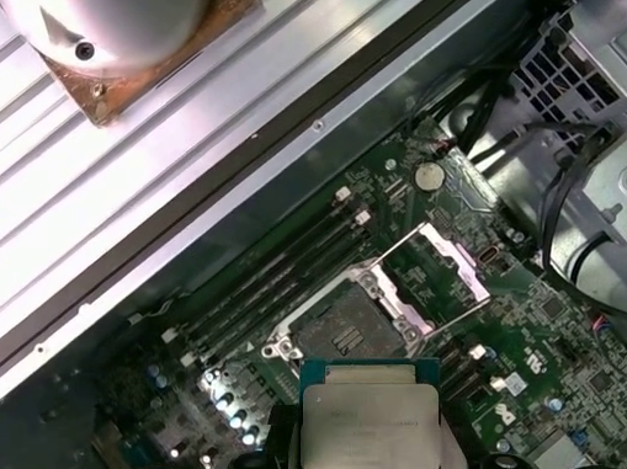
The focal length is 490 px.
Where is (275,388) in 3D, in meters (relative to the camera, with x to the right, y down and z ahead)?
(-0.025, 0.104, 0.332)

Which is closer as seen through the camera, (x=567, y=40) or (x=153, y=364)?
(x=567, y=40)

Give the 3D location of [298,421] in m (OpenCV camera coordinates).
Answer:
(-0.004, 0.056, 0.147)

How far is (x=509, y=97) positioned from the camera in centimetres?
35.0

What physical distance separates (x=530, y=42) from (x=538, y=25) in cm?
1.3

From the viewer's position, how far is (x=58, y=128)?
376 mm

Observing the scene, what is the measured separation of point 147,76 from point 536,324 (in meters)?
0.329

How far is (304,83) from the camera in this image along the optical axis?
0.360 m

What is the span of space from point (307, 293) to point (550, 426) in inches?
7.31

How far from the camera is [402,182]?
33.6cm

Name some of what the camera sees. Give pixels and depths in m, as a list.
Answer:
- cpu cover [442,267]: 0.330 m

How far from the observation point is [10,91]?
14.92 inches

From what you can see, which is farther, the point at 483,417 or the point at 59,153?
the point at 59,153

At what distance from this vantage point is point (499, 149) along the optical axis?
348 millimetres

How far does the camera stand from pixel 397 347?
325 millimetres

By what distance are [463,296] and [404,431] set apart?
19.5cm

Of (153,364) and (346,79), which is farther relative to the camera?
(153,364)

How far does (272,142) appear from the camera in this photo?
0.190 m
